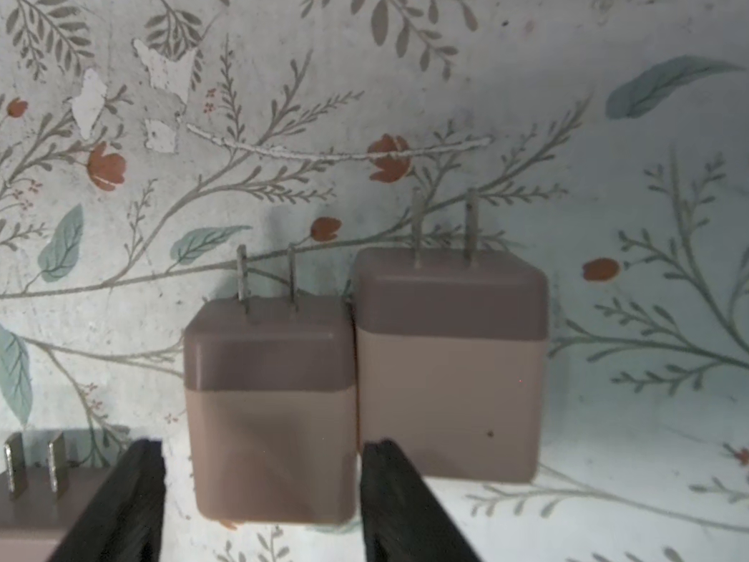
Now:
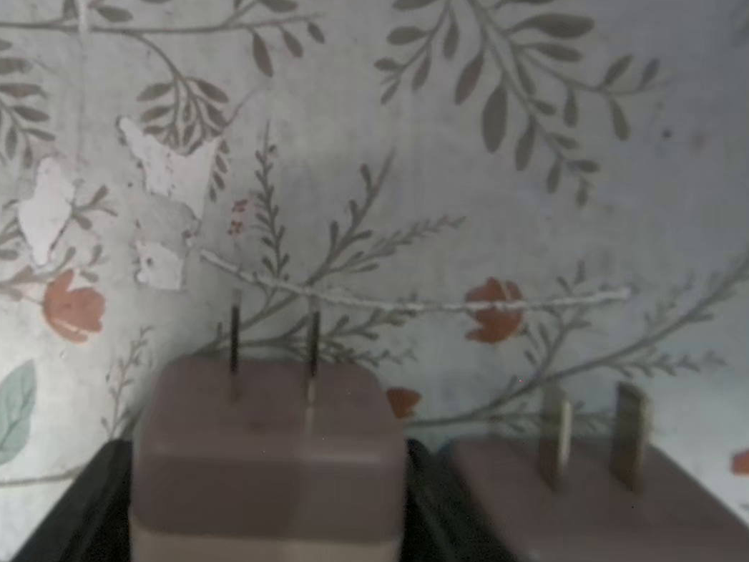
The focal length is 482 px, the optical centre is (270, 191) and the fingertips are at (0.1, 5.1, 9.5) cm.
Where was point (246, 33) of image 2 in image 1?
out of view
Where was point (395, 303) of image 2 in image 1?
[319, 155]
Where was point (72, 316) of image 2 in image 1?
[105, 173]
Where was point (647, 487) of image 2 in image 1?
[479, 258]
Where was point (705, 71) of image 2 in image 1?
out of view
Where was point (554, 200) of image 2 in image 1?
[426, 76]
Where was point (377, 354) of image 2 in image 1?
[308, 192]
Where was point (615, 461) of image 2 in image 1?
[466, 248]
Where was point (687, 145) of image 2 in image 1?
[520, 30]
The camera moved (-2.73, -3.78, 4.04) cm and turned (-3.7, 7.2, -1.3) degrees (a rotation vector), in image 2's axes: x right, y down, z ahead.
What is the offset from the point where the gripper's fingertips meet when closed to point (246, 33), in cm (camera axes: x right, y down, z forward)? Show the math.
In image 1: out of view, so can't triangulate
Depth by eye ≈ 8.8 cm
Right of the camera ≈ -0.4 cm
Down from the camera ≈ -2.7 cm
Offset = (right, down, depth) - fingertips = (-0.4, -2.7, 8.8) - (0.1, 5.1, 9.5) = (-0.5, -7.8, -0.7) cm
Between the fingers? no
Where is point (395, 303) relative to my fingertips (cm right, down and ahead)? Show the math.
In image 1: (319, 155)
Lens distortion: small
With the camera's turn undone = (319, 155) rotated by (3.7, -7.2, 1.3) degrees = (260, 124)
Disparity in y = 124 - 303 = -179 px
Pixels from centre = 124 - 191 = -67 px
Depth = (focal length * move down - pixels from centre * move ahead) / disparity = (482 * (-3.78) - (-67) * 4.04) / (-179) = (-1821.96 - (-270.68)) / (-179) = -1551.28 / (-179) = 8.7 cm
Right of the camera = (x - centre x) * depth / focal length = (395 - 270) * 8.7 / 482 = 2.3 cm
Down from the camera = (y - centre y) * depth / focal length = (303 - 191) * 8.7 / 482 = 2.0 cm
Offset = (right, down, depth) - fingertips = (2.3, 2.0, 8.7) - (0.1, 5.1, 9.5) = (2.2, -3.1, -0.8) cm
Between the fingers? no
